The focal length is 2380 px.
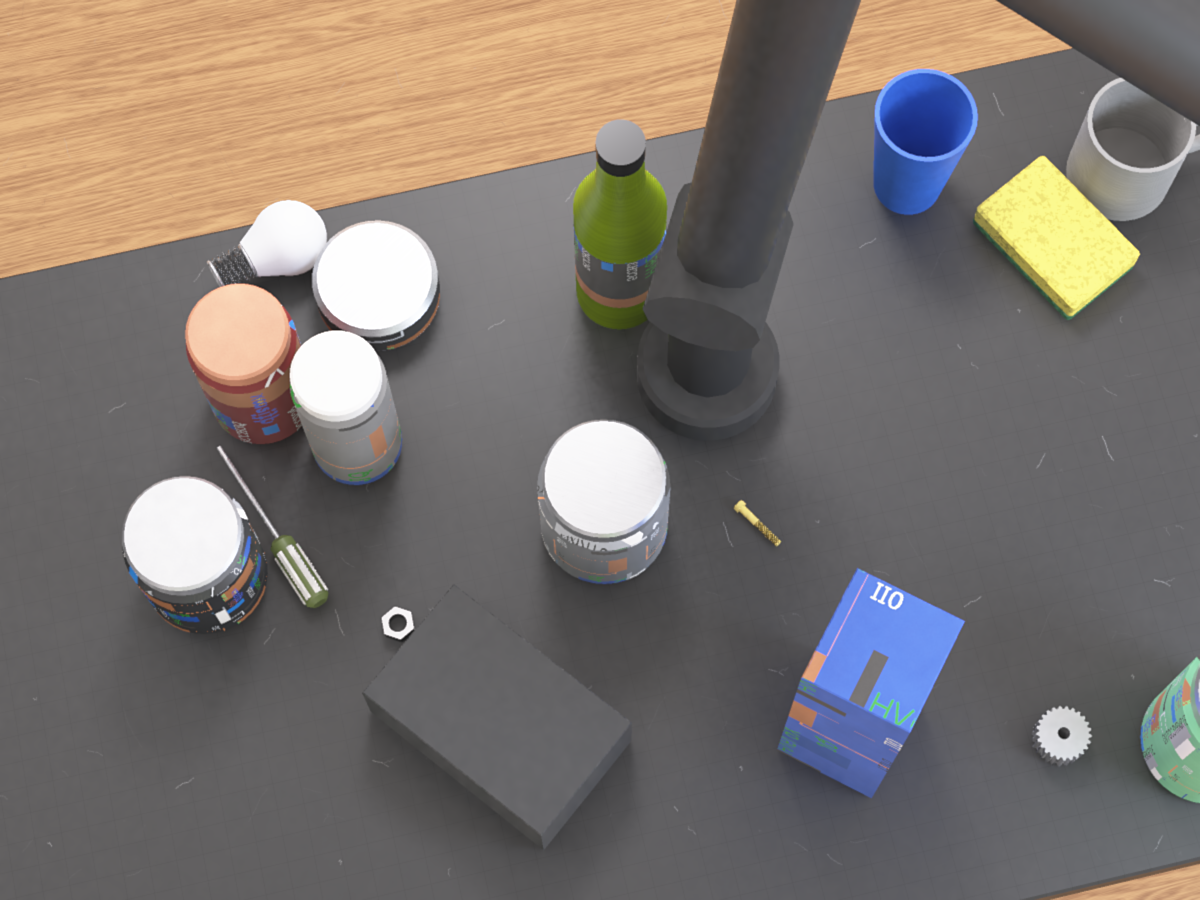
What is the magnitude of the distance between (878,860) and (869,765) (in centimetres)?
9.7

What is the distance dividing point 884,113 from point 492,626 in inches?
17.08

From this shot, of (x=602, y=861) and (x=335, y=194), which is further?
(x=335, y=194)

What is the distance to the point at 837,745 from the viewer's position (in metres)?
1.444

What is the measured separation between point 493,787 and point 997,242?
1.697ft

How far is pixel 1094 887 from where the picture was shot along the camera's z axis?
5.006ft

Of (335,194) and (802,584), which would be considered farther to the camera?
(335,194)

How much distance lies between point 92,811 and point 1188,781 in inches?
27.36

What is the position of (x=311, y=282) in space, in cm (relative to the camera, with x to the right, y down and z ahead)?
(-19.9, -11.6, 164.3)

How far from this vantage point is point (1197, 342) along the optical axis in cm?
162.6

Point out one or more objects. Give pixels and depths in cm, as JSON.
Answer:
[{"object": "jar", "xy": [194, 555], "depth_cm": 147.3}, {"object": "bolt", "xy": [756, 522], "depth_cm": 158.1}]

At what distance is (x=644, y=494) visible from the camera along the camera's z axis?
4.868 ft

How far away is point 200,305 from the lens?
1.503 metres

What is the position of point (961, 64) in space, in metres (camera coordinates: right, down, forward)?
(0.414, -0.441, 2.722)

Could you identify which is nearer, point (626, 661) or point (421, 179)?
point (626, 661)

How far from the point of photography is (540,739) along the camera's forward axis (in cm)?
148.3

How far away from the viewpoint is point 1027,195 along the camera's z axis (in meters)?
1.635

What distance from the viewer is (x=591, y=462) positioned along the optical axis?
1491mm
